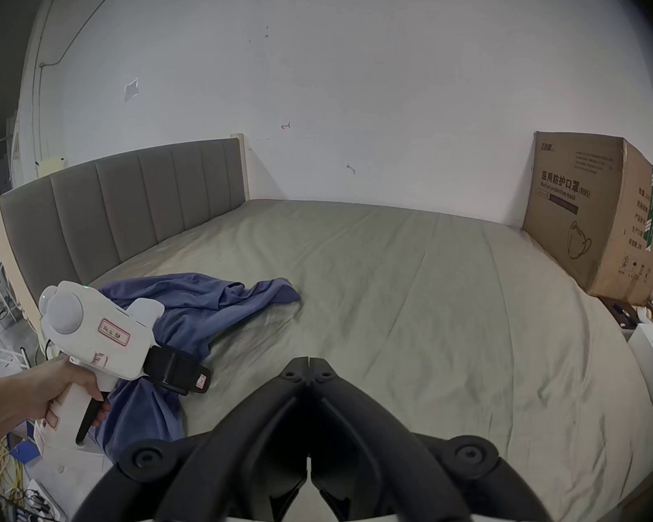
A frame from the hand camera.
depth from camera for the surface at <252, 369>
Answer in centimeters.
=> 28.8 cm.
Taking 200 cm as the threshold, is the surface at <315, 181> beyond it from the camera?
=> No.
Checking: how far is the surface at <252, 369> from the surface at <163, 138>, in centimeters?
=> 175.4 cm.
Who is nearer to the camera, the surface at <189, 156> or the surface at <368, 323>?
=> The surface at <368, 323>.
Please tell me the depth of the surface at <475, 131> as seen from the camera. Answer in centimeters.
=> 81.2 cm.
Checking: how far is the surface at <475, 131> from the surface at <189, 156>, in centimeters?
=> 123.3 cm.
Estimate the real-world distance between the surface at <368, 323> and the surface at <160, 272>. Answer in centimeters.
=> 52.8 cm.
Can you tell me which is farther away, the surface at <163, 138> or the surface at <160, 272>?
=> The surface at <163, 138>.
